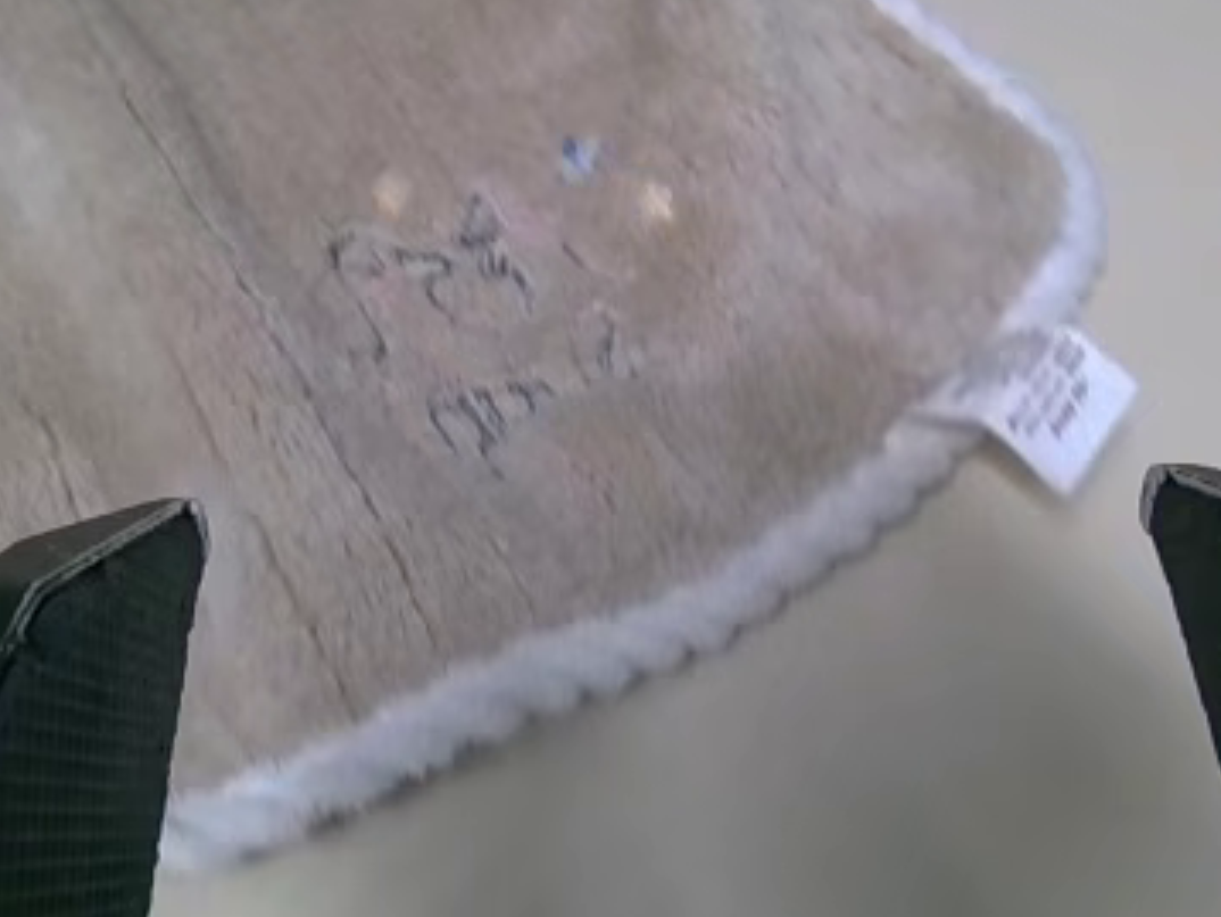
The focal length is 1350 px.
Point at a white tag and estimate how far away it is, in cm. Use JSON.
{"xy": [1052, 400], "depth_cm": 19.0}
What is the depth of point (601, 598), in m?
0.164
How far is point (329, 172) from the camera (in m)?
0.203
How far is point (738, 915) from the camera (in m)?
0.143
